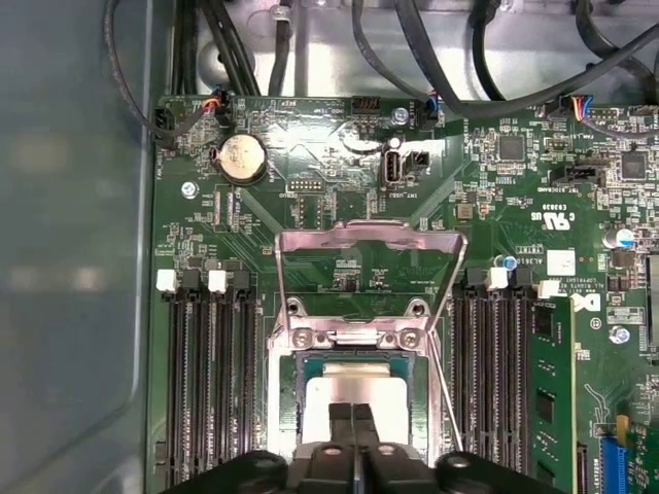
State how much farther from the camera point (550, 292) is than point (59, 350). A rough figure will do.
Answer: 4 cm
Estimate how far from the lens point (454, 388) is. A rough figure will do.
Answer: 18 cm
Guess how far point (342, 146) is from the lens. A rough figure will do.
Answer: 19 cm
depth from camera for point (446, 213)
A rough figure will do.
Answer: 19 cm
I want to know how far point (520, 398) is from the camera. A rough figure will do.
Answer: 18 cm
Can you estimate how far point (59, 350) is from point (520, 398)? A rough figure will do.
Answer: 18 cm
